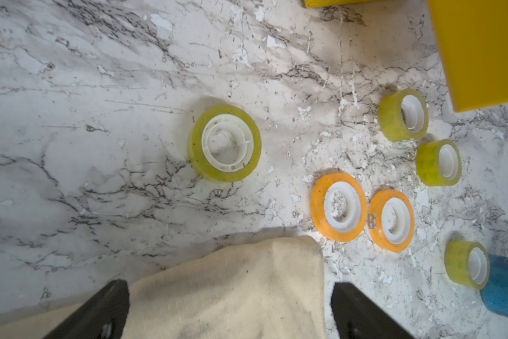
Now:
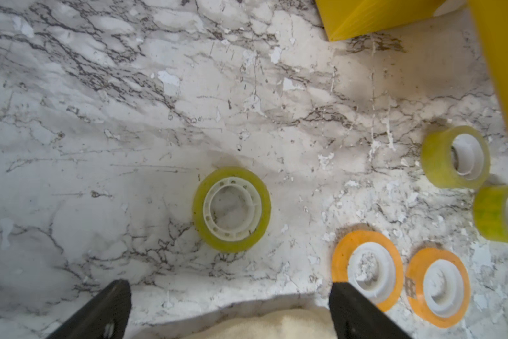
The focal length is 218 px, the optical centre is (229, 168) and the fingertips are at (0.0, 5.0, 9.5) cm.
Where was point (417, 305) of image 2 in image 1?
[377, 235]
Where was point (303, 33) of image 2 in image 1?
out of view
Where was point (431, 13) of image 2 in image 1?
out of view
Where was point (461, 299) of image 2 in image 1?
[408, 230]
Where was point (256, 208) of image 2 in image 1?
[249, 145]
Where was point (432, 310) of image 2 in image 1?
[387, 238]
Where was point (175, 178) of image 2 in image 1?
[171, 118]
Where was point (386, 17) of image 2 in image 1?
out of view
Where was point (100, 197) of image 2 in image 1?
[95, 131]
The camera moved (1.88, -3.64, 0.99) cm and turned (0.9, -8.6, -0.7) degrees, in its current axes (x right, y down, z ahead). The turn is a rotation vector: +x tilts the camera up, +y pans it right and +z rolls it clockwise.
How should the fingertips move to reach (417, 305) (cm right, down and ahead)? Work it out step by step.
Same point in image 1: (377, 235)
Lens distortion: small
Corrected for the turn = (377, 235) rotated by (-0.9, 8.6, 0.7) degrees = (431, 250)
Shift in y = 250 - 305 = -55 px
Pixels from centre = 250 - 168 = 82 px
Depth = (focal length × move down - pixels from centre × move ahead) / shift = (218 × (-3.64) - 82 × 0.99) / (-55) = (-793.52 - 81.18) / (-55) = -874.7 / (-55) = 15.9 cm
Right of the camera ≈ 13.8 cm
Down from the camera ≈ 9.4 cm
From the fingertips = (right, down, depth) - fingertips = (13.8, 9.4, 15.9) - (0.0, 5.0, 9.5) = (13.8, 4.4, 6.4) cm
Between the fingers? no
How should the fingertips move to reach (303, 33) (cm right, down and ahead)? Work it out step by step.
Same point in image 1: out of view, so can't triangulate
Estimated depth ≈ 17.6 cm
Right of the camera ≈ 6.0 cm
Down from the camera ≈ -10.2 cm
From the fingertips = (right, down, depth) - fingertips = (6.0, -10.2, 17.6) - (0.0, 5.0, 9.5) = (6.0, -15.2, 8.1) cm
Between the fingers? no
